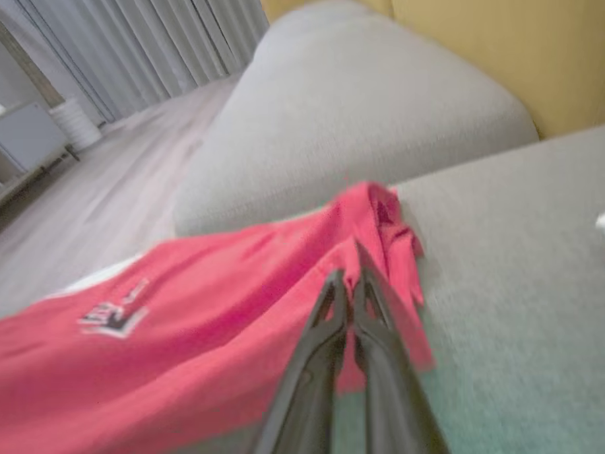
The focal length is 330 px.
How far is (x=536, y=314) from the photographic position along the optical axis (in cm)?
14.3

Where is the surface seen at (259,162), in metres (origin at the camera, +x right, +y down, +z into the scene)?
(-0.061, -0.093, 0.495)

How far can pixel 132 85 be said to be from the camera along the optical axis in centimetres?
345.0

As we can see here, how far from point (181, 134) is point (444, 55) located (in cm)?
198.5

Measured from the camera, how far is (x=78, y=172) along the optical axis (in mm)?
2472

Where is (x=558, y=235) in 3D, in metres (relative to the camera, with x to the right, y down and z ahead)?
(0.153, 0.004, 0.176)

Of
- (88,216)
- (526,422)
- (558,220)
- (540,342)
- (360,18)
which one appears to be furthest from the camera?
(88,216)

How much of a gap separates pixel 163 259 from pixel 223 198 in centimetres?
18.9

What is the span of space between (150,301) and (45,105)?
3.374m

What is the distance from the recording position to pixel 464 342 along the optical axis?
0.147 metres

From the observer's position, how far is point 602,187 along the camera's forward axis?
7.68 inches

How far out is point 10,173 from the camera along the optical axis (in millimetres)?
2272

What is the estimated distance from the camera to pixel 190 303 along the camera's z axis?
9.08 inches

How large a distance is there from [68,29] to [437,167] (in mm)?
3909

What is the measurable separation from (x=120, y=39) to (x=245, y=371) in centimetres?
388.9

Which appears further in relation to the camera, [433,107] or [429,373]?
[433,107]

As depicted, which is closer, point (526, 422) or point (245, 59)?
point (526, 422)

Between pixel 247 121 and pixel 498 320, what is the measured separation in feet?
1.889

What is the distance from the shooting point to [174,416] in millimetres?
144

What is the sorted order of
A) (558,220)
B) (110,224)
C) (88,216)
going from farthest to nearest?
(88,216) > (110,224) > (558,220)

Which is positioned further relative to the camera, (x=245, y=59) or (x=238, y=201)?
(x=245, y=59)

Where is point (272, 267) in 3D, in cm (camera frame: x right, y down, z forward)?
(-1.8, 2.6, 20.8)

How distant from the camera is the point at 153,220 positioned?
1390mm
